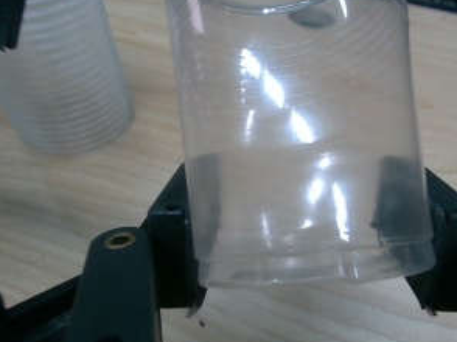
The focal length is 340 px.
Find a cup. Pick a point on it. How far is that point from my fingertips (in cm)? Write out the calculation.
Where the fingertips would meet: pixel (292, 185), depth ≈ 11.2 cm
Cup: pixel (53, 81), depth ≈ 17.1 cm
Ahead = object depth − fingertip depth = 17.1 − 11.2 = 5.9 cm
Right of the fingertips ≈ -11.6 cm
Down from the fingertips ≈ -4.9 cm
Straight-line distance = √(ahead² + right² + down²) = √(5.9² + (-11.6)² + (-4.9)²) = 13.9 cm
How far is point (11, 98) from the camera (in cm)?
17.5
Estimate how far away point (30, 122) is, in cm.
18.5
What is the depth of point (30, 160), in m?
0.20
